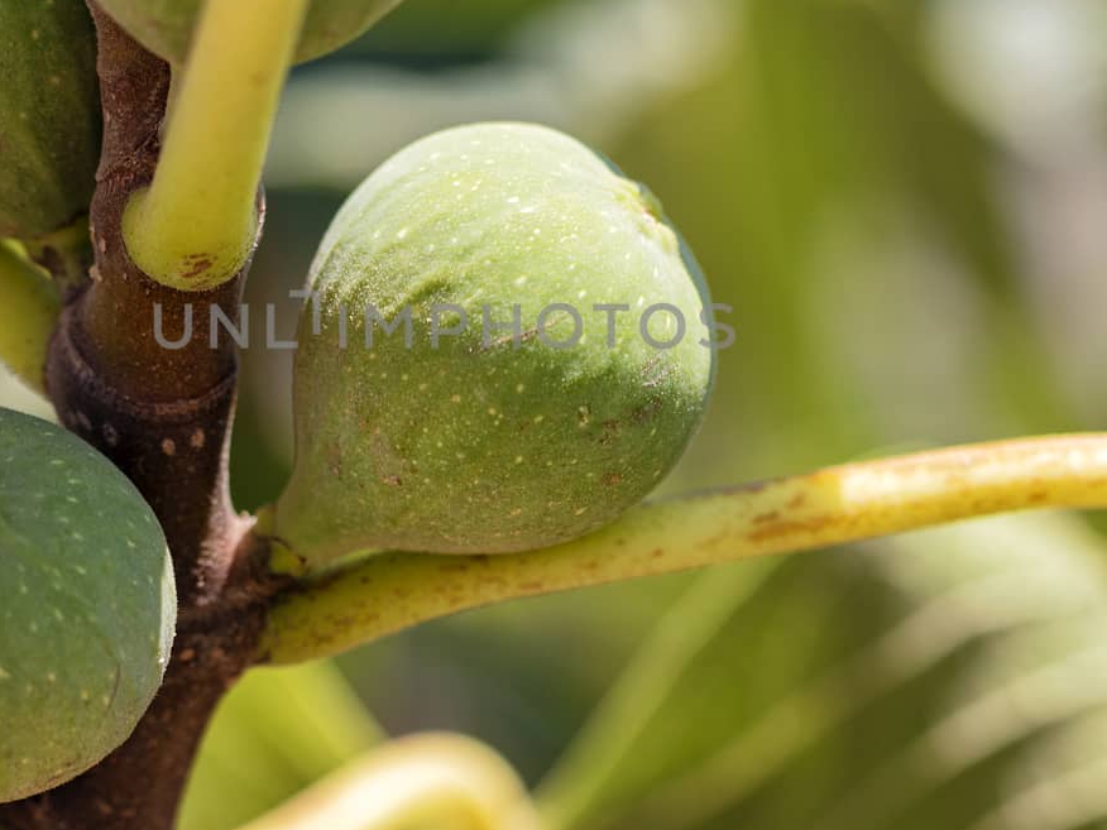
**Report the depth value at the fig tree branch at 880,514. Answer in centimeters. Answer in a sentence.**
The camera depth at the fig tree branch at 880,514 is 27.5 cm.

**Give the depth of the unripe fig at 493,350 relative to the camera. Answer in centimeters. Answer in a sentence.**
By my estimate, the unripe fig at 493,350 is 25.8 cm from the camera.

**Which is at a greater distance from the camera, the spot at pixel 635,799 or the spot at pixel 47,747? Answer in a sentence.**
From the camera's viewpoint, the farther of the spot at pixel 635,799 and the spot at pixel 47,747 is the spot at pixel 635,799.

**Is the spot at pixel 646,322 less than 10 cm away from where the picture was taken?**
No

**Let me know whether the spot at pixel 436,516 is farther from the camera than 40 cm.**
No

